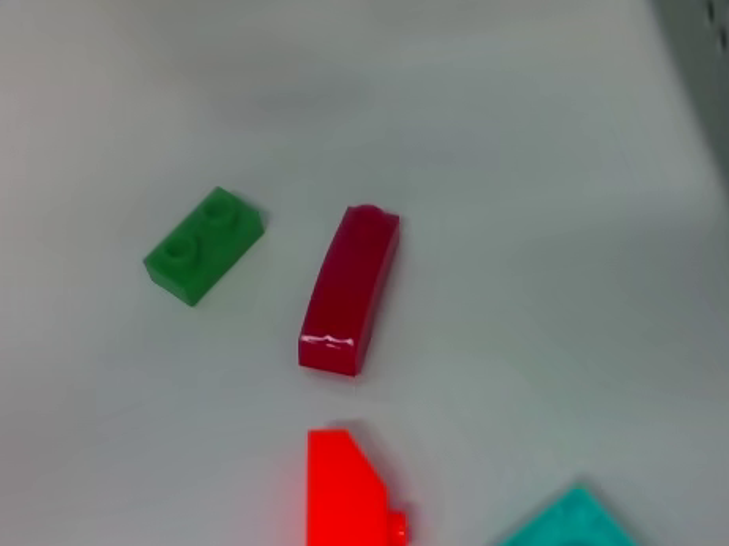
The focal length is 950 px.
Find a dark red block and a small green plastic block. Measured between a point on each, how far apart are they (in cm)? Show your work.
Dark red block: pixel (333, 338), depth ≈ 24.3 cm
Small green plastic block: pixel (218, 232), depth ≈ 26.3 cm
Gap in the image plane ≈ 4.4 cm
Depth gap = 26.3 - 24.3 = 2.0 cm
Distance = √(gap in the image plane² + depth gap²) = √(4.4² + 2.0²) = 4.8 cm
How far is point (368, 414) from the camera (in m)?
0.247
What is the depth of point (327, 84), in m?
0.298
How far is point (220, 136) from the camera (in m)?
0.291
